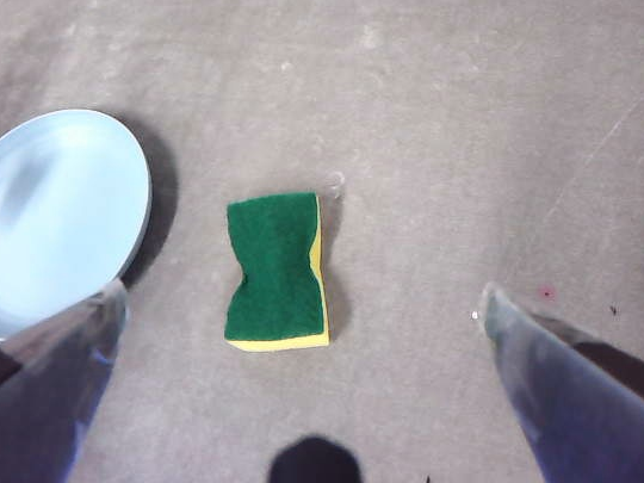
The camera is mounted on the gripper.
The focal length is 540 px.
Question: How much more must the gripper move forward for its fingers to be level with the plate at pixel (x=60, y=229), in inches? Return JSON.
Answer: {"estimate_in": 11.6}

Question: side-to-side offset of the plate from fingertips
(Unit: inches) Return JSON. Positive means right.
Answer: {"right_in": -8.1}

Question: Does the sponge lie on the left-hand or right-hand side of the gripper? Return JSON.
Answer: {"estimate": "left"}

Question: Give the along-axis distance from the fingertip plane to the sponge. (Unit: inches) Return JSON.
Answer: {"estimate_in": 8.3}

